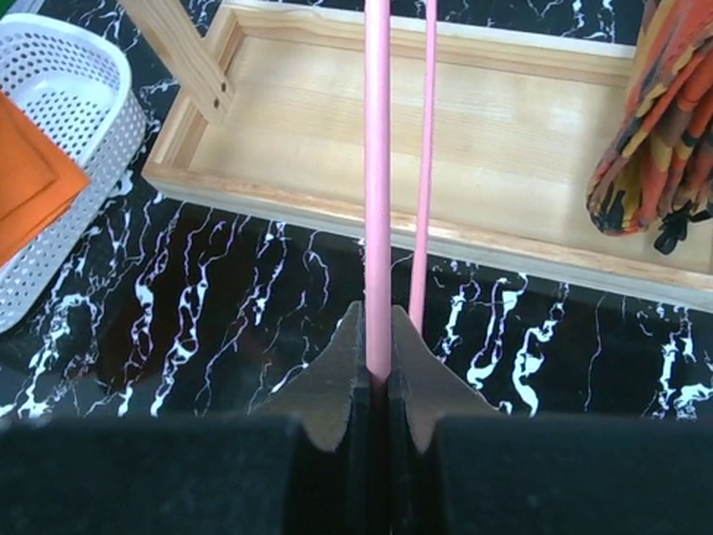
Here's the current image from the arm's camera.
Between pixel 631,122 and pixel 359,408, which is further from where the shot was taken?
pixel 631,122
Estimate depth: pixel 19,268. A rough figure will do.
56 cm
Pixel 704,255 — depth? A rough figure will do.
50 cm
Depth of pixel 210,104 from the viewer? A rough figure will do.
62 cm
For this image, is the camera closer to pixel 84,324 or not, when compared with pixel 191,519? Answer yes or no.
no
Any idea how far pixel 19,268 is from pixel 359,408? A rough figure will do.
57 cm
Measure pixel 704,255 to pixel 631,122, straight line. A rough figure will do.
26 cm
